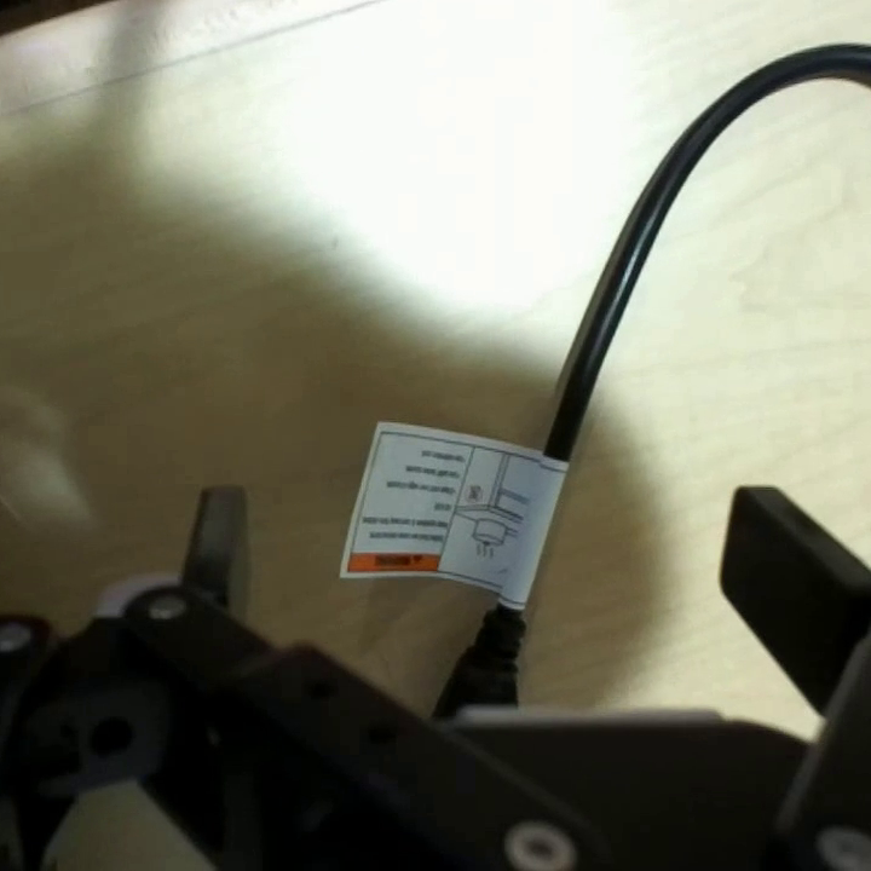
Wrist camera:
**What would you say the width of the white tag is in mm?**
Close to 57 mm.

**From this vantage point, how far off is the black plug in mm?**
Roughly 260 mm from the viewpoint.

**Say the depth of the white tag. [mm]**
267 mm or so.

